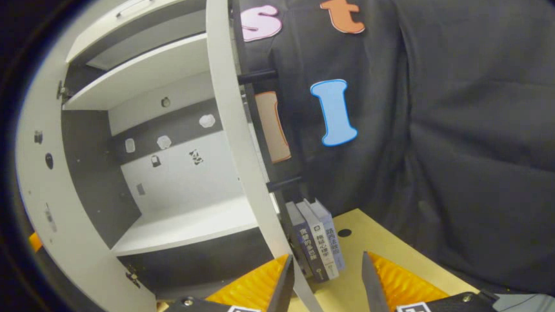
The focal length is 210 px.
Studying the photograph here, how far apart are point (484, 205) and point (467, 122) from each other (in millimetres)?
349

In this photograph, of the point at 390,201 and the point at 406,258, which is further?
the point at 390,201

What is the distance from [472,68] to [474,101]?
12.8cm

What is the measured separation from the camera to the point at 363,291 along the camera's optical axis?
42.5 cm

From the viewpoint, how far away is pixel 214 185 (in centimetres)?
58.7

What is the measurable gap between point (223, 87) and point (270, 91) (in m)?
0.615

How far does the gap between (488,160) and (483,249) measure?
0.426m

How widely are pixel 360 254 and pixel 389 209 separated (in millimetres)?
435

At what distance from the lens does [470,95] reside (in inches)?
16.17

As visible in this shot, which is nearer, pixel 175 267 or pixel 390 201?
pixel 175 267

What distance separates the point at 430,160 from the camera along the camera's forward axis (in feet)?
2.136

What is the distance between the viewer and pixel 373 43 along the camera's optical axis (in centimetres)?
65.8

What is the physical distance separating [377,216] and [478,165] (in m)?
0.567

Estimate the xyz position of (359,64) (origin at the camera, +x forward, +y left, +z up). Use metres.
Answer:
(0.698, -0.297, 0.418)

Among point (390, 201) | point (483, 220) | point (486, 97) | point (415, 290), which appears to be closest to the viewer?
point (415, 290)

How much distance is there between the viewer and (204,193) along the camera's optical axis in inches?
22.99

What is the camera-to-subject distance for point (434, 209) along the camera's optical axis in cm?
71.3

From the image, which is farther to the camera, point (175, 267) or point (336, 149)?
point (336, 149)

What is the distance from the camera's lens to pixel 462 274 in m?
0.521

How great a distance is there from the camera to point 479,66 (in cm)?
33.8

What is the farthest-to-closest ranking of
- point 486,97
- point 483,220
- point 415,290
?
point 483,220 > point 486,97 > point 415,290

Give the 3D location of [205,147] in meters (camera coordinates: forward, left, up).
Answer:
(0.569, 0.208, 0.028)

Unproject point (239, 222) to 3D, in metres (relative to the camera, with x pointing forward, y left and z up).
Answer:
(0.419, 0.088, -0.158)
